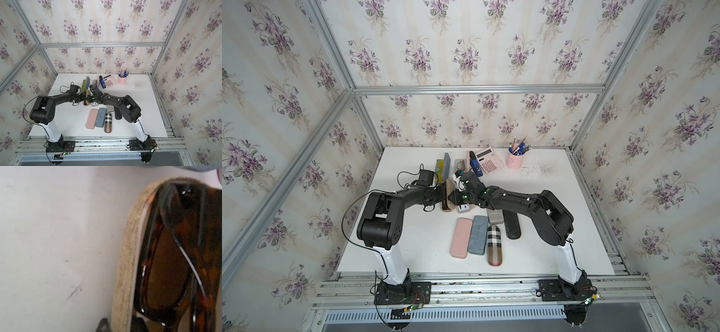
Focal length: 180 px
camera depth of the spot at pixel (x=53, y=268) - 8.8 centimetres.
camera depth of the spot at pixel (x=145, y=322) - 9.2 centimetres.
camera depth of the spot at pixel (x=54, y=288) - 9.0 centimetres.
